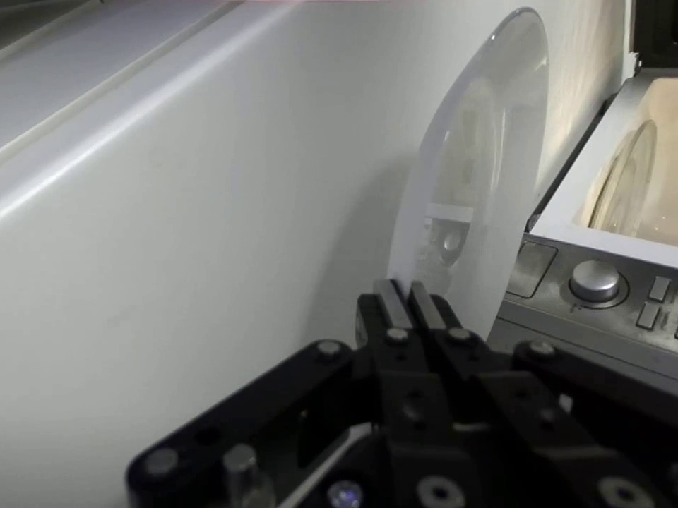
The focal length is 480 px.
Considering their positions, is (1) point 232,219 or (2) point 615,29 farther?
(2) point 615,29

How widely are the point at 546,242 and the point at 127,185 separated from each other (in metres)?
0.364

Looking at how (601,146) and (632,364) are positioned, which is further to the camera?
(601,146)

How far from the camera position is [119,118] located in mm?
151

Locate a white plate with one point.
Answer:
[488,176]

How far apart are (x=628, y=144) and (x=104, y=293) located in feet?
1.781

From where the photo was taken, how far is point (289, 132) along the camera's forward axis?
0.206 metres

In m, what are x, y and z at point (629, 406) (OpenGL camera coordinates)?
(0.060, -0.032, -0.105)

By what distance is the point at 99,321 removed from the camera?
15.9cm

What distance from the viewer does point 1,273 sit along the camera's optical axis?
13.1 centimetres

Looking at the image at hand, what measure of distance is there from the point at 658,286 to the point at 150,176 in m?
0.365

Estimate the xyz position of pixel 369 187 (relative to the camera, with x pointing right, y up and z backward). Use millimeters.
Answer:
(16, 36, -265)

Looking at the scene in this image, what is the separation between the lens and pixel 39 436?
15.2cm

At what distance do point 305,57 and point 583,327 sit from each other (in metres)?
0.285

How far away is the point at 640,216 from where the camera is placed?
723 millimetres

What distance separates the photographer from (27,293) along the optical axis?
138mm

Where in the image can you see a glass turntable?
[626, 176]

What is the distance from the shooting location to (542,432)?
3.48 inches

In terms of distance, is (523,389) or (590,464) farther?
(523,389)
